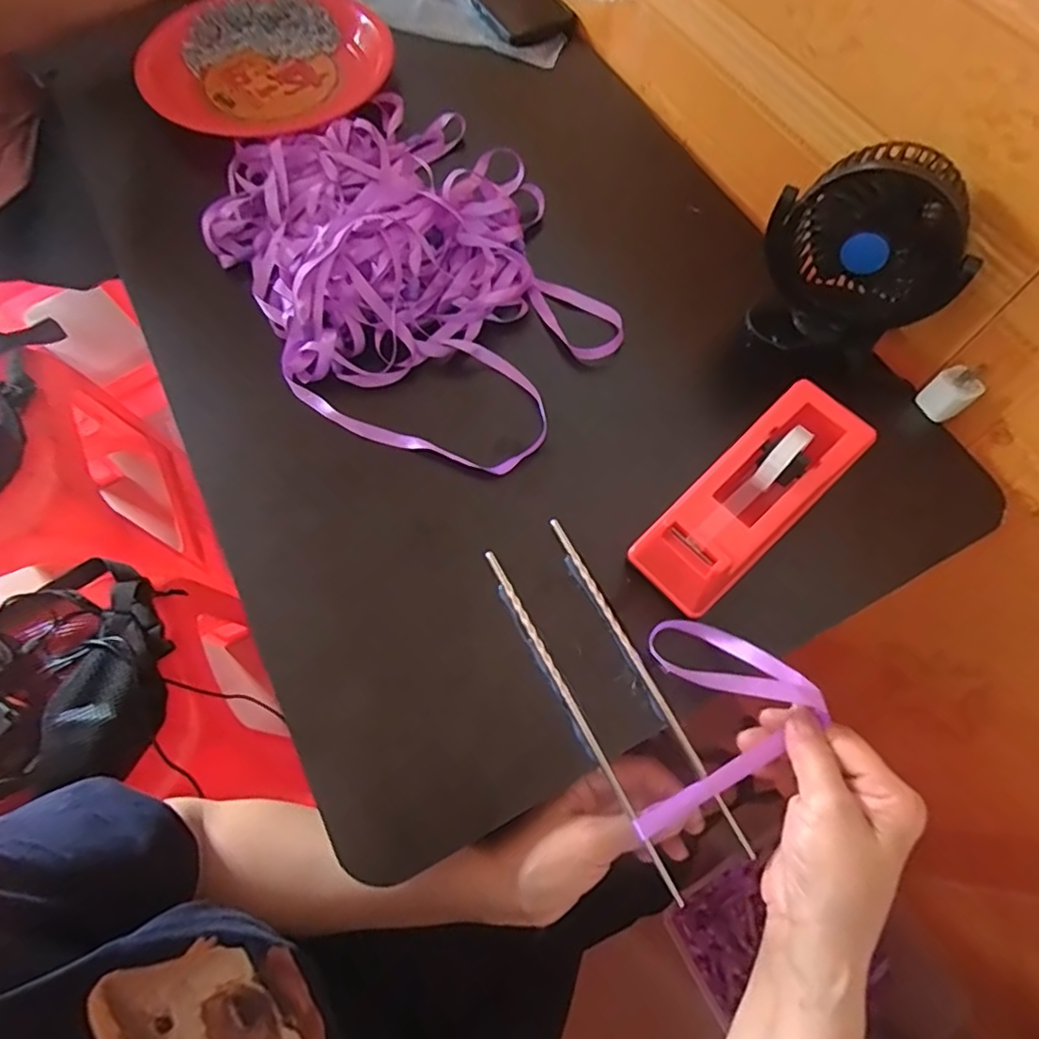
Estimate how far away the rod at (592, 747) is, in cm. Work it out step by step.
Endpoints: (486, 552), (681, 906)
Actual size ~ 24.1 cm
Apparent size = sqrt((681 - 486)**2 + (906 - 552)**2) = 404 px
Focal length ~ 620 px
Distance = focal length * actual size / apparent size = 620 * 24.1 / 404 = 37.0 cm
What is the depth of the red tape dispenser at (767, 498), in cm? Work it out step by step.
Endpoints: (658, 590), (843, 405)
Actual size ~ 16.0 cm
Apparent size = sqrt((843 - 658)**2 + (590 - 405)**2) = 262 px
Distance = focal length * actual size / apparent size = 620 * 16.0 / 262 = 37.9 cm
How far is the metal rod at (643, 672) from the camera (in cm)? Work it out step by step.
Endpoints: (551, 520), (752, 859)
Actual size ~ 23.9 cm
Apparent size = sqrt((752 - 551)**2 + (859 - 520)**2) = 394 px
Distance = focal length * actual size / apparent size = 620 * 23.9 / 394 = 37.6 cm
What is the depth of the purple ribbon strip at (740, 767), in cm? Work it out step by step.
Endpoints: (669, 620), (669, 834)
Actual size ~ 12.5 cm
Apparent size = 834 - 620 = 214 px
Distance = focal length * actual size / apparent size = 620 * 12.5 / 214 = 36.2 cm
